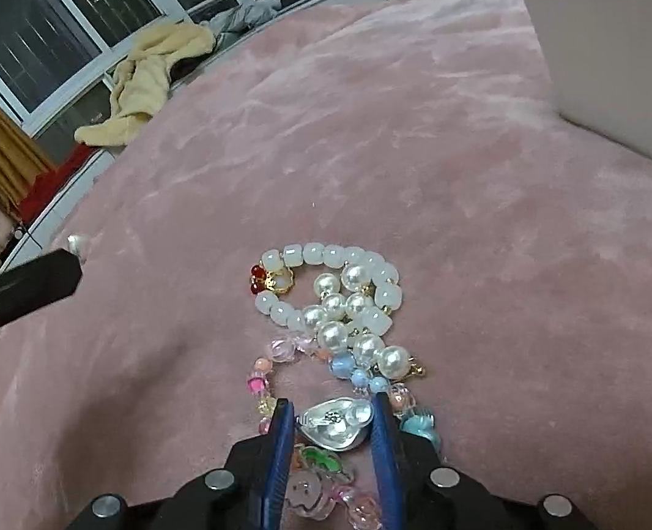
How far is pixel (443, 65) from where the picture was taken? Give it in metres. 0.247
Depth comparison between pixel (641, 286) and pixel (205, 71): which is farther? pixel (205, 71)
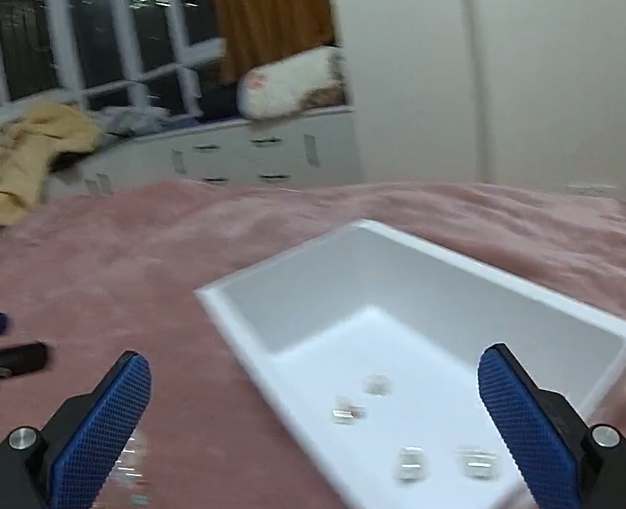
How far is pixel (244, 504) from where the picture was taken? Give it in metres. 0.244
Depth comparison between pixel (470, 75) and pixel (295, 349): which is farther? pixel (470, 75)
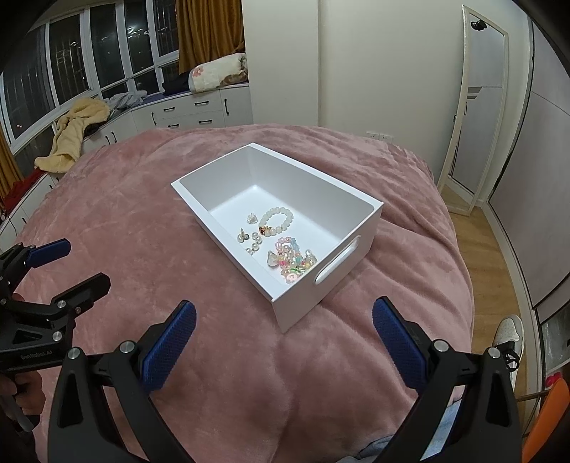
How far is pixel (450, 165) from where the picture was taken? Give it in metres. 1.013
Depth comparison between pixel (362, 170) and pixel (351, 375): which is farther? pixel (362, 170)
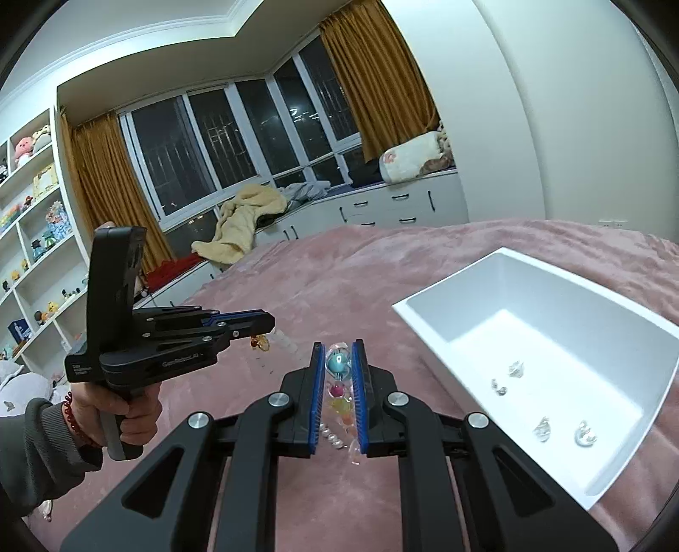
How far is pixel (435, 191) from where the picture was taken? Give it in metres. 1.441
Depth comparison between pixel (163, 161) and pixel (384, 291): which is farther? pixel (163, 161)
